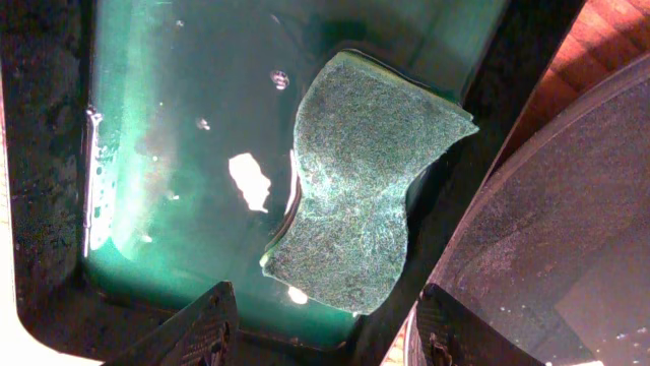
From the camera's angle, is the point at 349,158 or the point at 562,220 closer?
the point at 349,158

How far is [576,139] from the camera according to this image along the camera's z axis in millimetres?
166

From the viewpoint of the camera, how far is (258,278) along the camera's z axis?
202 mm

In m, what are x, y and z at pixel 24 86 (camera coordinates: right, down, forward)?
(-0.115, -0.036, 0.123)

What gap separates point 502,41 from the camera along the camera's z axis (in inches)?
5.58

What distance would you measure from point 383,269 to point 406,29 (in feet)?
0.37

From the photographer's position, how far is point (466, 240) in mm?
190

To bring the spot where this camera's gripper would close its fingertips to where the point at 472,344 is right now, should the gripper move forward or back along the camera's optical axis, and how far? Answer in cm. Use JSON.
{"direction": "back", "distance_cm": 3.4}

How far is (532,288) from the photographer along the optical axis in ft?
0.67

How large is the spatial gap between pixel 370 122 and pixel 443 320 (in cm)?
8.5

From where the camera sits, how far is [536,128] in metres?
0.17

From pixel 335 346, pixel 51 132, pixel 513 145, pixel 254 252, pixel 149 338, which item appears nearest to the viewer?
pixel 149 338

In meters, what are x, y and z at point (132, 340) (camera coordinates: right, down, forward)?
(-0.111, 0.089, 0.186)

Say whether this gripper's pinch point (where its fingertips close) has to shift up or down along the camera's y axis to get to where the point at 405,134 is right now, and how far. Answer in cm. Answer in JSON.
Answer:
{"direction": "up", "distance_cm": 5.4}

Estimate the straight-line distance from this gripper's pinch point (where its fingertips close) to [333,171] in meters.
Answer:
0.07

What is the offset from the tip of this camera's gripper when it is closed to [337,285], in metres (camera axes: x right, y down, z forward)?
(0.006, 0.018, 0.072)

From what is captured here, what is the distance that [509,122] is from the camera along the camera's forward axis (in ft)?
0.42

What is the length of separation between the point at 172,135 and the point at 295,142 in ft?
0.22

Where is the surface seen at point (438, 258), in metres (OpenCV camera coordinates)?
(0.051, 0.035, 0.152)

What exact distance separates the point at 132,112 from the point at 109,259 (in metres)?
0.09

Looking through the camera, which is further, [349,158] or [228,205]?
[228,205]

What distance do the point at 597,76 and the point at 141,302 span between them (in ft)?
0.93

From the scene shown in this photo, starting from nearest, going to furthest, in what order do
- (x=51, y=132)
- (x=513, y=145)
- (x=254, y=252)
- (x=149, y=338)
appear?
(x=149, y=338)
(x=51, y=132)
(x=513, y=145)
(x=254, y=252)

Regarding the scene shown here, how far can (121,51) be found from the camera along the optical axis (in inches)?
5.90

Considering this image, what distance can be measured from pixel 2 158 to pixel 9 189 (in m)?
0.01

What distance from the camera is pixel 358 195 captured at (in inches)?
5.96

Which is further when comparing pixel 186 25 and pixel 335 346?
pixel 335 346
